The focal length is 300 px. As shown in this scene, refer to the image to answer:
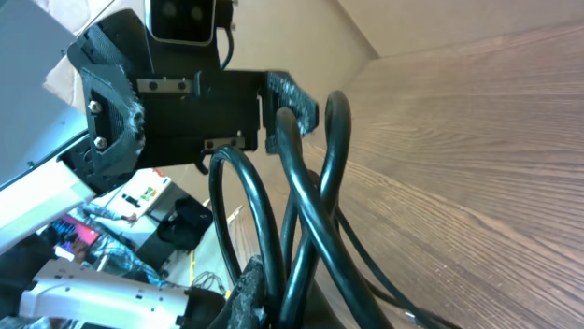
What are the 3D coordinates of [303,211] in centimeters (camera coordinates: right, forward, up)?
(0.3, 7.5, -1.2)

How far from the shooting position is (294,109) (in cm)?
19.5

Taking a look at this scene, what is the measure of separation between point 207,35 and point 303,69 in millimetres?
833

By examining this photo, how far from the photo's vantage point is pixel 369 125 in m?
0.77

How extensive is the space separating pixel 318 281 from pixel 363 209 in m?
0.15

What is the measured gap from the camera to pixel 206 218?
365.9 centimetres

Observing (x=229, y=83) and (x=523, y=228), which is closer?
(x=229, y=83)

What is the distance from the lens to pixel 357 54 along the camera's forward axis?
41.60 inches

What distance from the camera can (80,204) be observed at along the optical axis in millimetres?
304

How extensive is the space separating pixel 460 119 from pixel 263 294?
1.890 feet

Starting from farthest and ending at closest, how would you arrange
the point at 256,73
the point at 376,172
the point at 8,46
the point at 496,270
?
the point at 8,46 > the point at 376,172 > the point at 496,270 > the point at 256,73

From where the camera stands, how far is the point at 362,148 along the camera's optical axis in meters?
0.72

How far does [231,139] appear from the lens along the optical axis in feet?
0.77

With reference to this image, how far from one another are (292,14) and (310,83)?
0.22 m

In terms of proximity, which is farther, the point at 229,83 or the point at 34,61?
the point at 34,61

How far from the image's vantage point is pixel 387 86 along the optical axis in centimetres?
83.8

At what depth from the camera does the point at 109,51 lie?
0.798ft

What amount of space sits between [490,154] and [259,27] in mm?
750

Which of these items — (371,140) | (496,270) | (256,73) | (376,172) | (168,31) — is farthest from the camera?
(371,140)

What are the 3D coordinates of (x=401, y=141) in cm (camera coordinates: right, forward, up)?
(22.4, 62.6, 4.7)

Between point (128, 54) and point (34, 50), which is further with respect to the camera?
point (34, 50)

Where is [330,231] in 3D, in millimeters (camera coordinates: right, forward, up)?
(9, 71, -16)

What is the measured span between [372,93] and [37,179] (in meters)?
0.79
